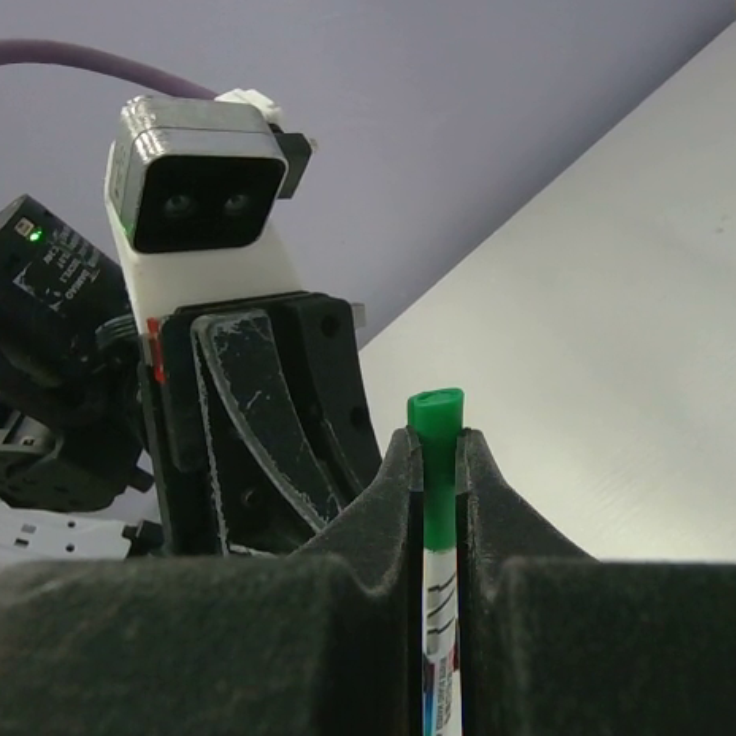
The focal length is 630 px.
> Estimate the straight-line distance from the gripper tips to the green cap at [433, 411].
12 millimeters
